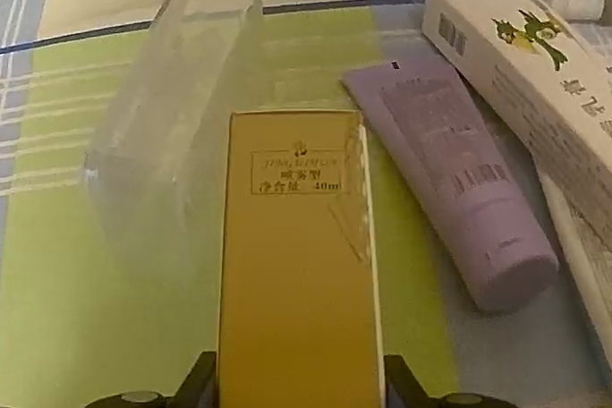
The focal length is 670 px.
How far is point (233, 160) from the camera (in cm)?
15.9
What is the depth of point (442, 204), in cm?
20.5
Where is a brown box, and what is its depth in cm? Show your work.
Location: (300, 355)
Opposite edges: (219, 331), (378, 331)
Apparent size = 378 - 219 = 159 px
Physical size ≈ 3.3 cm
Distance = focal length * physical size / apparent size = 670 * 3.3 / 159 = 13.9 cm
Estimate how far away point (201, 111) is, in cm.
18.5
